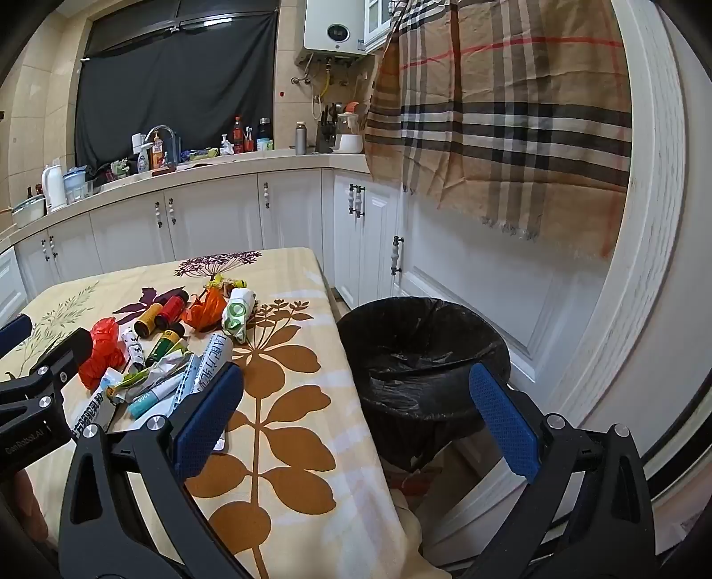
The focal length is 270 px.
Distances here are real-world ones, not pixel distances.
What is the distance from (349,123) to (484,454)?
1.50m

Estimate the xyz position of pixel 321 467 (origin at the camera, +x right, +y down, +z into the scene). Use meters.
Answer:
(-0.024, 0.121, 0.154)

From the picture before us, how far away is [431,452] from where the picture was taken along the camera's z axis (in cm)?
33.0

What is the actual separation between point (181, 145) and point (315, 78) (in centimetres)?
93.0

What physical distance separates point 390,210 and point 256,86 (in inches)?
53.87

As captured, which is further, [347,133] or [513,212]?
[347,133]

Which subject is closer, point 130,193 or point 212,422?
point 212,422

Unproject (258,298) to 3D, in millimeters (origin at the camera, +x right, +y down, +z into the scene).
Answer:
(-130, 15, 347)

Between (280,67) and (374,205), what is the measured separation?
1.28 metres

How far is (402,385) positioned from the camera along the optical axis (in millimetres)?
436

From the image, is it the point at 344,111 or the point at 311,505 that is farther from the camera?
the point at 344,111

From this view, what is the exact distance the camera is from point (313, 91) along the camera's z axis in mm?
1393

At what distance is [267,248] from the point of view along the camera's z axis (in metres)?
1.23

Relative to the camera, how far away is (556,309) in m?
0.35

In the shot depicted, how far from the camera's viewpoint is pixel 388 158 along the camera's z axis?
0.63 m

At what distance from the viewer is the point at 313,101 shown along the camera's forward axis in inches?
56.16

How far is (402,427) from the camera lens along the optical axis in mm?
284
